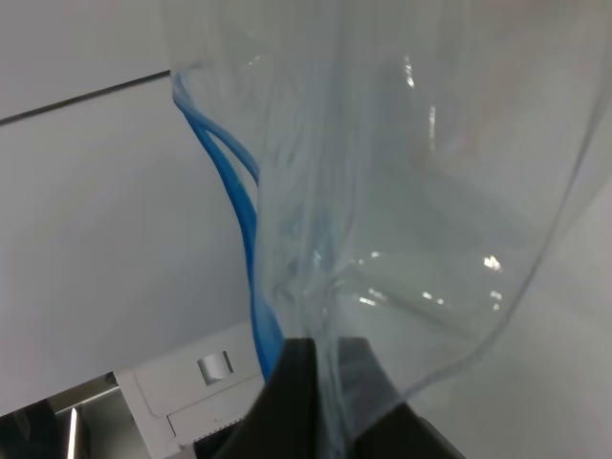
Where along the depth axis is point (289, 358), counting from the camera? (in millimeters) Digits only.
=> 105
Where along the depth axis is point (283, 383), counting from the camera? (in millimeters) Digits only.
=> 96
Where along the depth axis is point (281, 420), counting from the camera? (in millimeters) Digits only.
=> 86
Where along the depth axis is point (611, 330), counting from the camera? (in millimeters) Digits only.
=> 249
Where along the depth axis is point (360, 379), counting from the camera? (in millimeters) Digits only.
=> 97
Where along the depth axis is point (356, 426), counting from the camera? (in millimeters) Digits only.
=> 87
